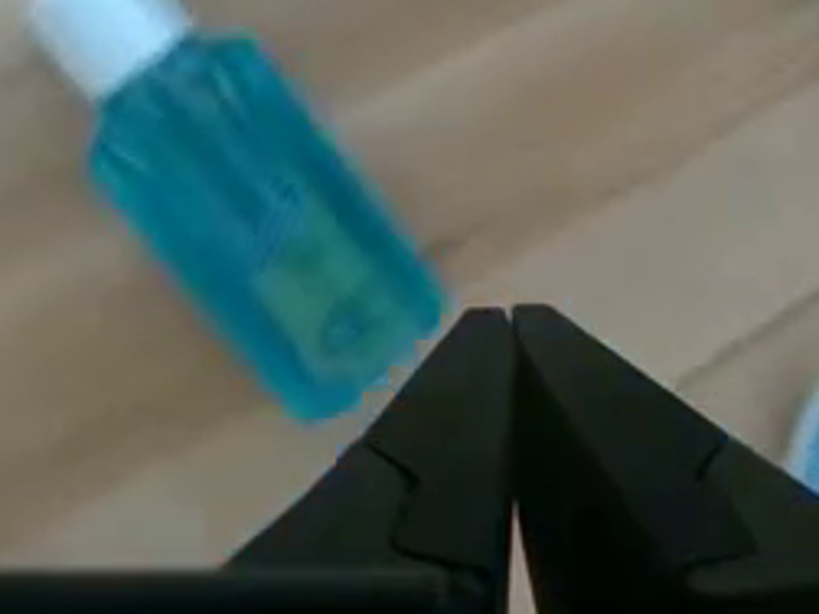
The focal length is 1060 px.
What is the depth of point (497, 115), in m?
0.219
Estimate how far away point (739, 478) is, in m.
0.069
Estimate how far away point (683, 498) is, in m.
0.066
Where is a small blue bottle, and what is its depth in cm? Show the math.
Pixel: (223, 174)
Opposite edges: (145, 237), (302, 105)
Size in the image = √((302 − 145)² + (237 − 105)²) = 205 px
Real size ≈ 3.6 cm
Depth = focal length × real size ÷ size in the image = 1060 × 3.6 ÷ 205 = 18.6 cm
